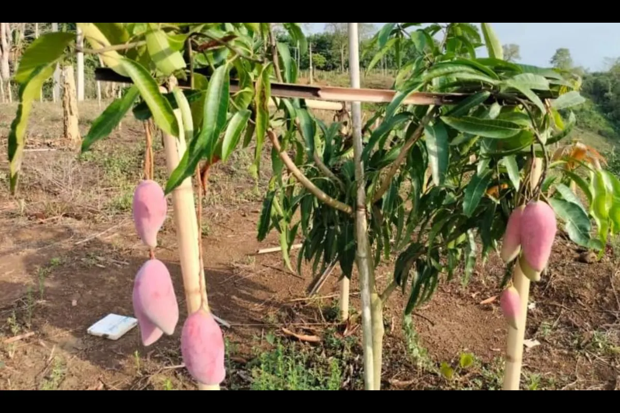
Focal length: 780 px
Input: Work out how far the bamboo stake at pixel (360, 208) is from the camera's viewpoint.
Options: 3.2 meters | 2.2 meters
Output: 2.2 meters
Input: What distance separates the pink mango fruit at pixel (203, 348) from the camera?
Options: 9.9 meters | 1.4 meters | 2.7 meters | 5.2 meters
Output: 1.4 meters
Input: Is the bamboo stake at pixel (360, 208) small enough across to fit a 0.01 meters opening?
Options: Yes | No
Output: No
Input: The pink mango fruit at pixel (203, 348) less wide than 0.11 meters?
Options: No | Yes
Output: Yes
